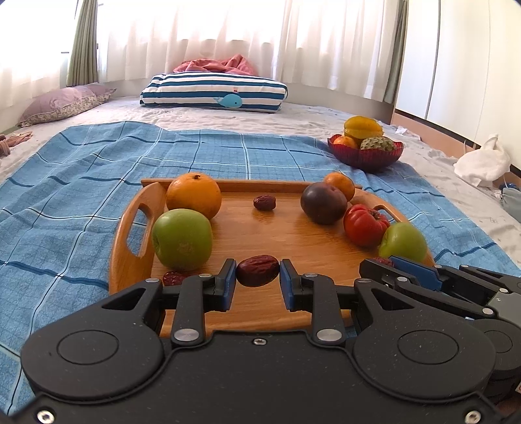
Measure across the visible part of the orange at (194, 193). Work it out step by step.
Real size ≈ 6.5 cm
Endpoints: (168, 187), (221, 200)
Size in the image = √((221 − 168)² + (200 − 187)²) = 55 px
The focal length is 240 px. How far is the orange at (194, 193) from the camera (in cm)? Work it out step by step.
Depth = focal length × real size / size in the image = 240 × 6.5 / 55 = 28.4 cm
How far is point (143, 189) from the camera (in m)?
0.292
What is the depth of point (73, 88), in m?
1.004
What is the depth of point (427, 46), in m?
1.007
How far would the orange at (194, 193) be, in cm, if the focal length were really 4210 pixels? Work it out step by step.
Depth = focal length × real size / size in the image = 4210 × 6.5 / 55 = 497.5 cm
